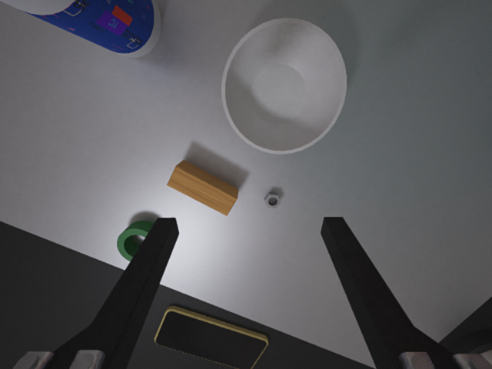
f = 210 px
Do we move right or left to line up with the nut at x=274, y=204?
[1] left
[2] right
[2] right
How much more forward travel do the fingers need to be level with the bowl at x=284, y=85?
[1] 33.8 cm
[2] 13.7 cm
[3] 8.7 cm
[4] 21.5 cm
[2] 13.7 cm
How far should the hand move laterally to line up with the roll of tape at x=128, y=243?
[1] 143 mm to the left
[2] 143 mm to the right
[1] 143 mm to the left
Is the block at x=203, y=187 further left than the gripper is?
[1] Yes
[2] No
[1] Yes
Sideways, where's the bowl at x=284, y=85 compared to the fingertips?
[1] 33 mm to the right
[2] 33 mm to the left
[1] 33 mm to the right
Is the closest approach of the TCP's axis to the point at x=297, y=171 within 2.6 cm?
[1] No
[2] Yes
[1] No
